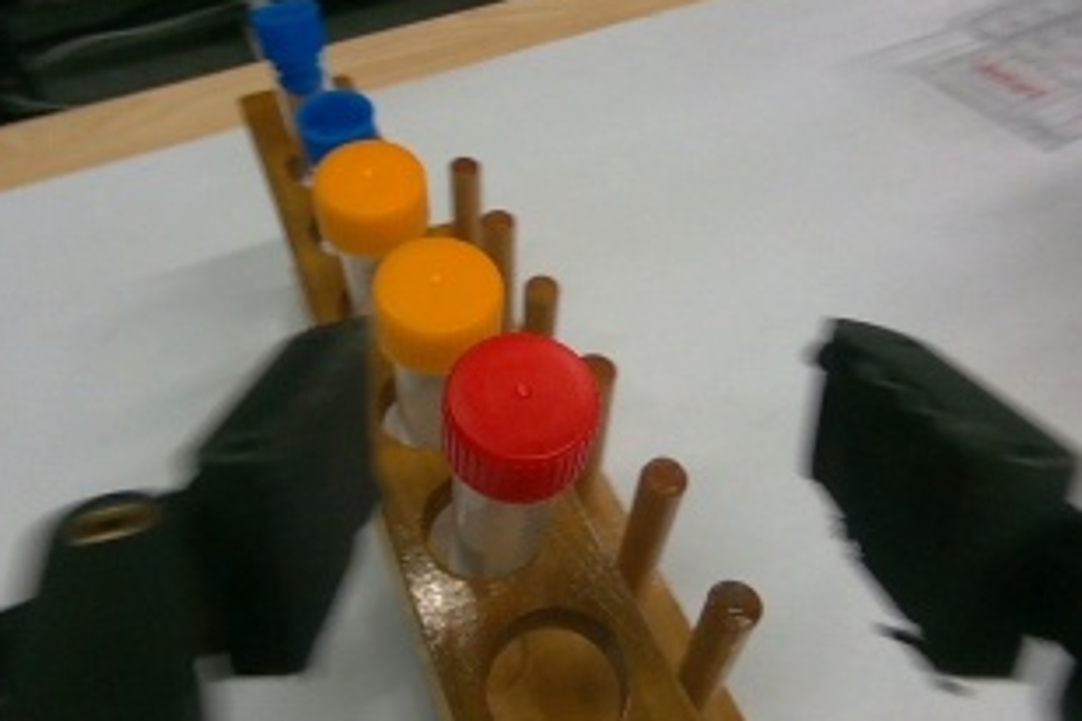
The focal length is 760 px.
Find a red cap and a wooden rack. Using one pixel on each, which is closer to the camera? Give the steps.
Red cap: at (523, 404), depth ≈ 10.0 cm
Wooden rack: at (579, 673), depth ≈ 12.6 cm
Compare the depths: 10.0 < 12.6
Closer to the camera: red cap
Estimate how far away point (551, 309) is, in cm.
19.7
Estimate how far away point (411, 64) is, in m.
0.452
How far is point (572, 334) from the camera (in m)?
0.283
